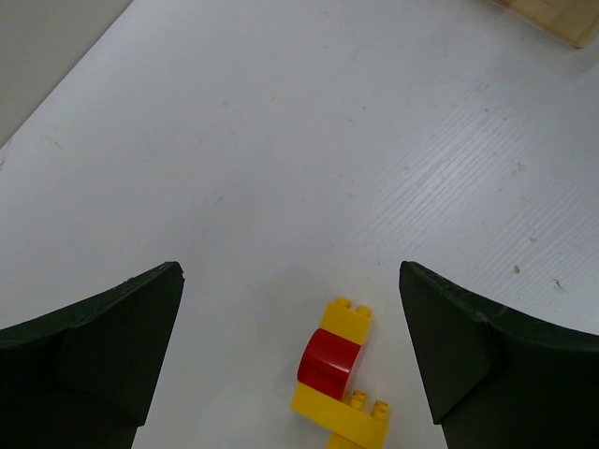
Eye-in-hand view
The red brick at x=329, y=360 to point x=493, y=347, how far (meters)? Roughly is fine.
0.17 metres
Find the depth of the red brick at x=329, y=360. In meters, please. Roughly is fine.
0.24 metres
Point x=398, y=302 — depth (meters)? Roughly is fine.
0.28 metres
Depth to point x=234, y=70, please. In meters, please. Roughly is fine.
0.36 metres
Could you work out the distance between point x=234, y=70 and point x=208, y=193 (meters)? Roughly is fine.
0.13 metres
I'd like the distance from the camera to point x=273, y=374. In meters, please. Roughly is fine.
0.30 metres
